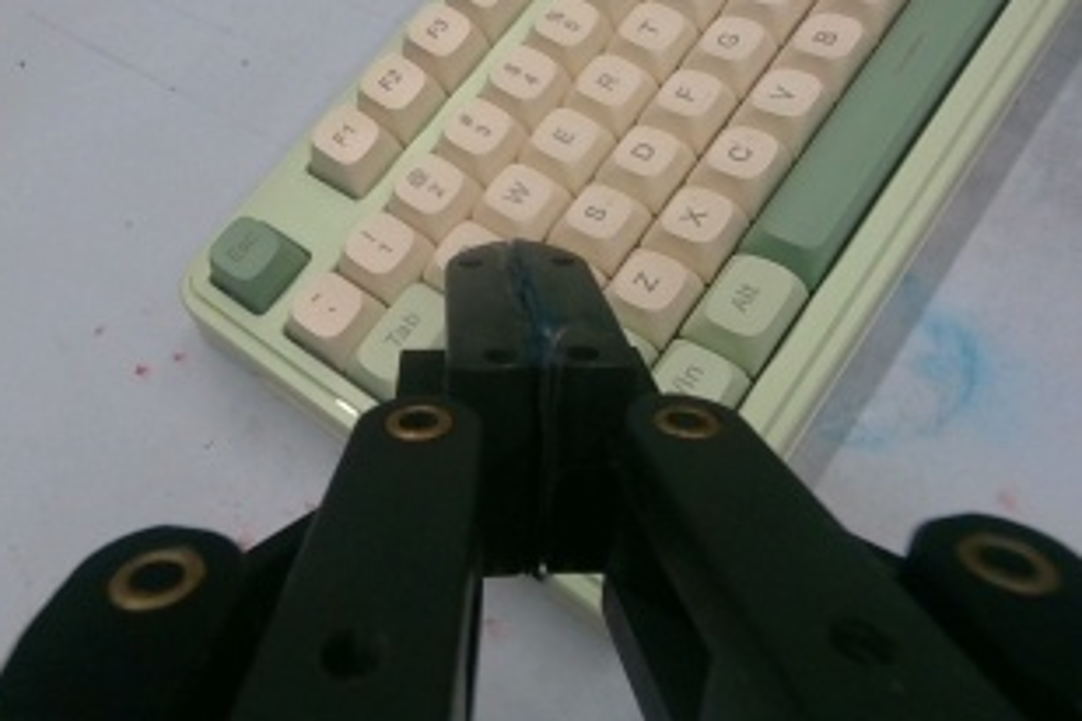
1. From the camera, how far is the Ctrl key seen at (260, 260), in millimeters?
178 millimeters.
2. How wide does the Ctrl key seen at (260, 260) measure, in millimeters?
19 millimeters.
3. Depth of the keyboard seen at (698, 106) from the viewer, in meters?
0.175 meters.
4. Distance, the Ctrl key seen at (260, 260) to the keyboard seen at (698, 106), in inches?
4.2 inches.
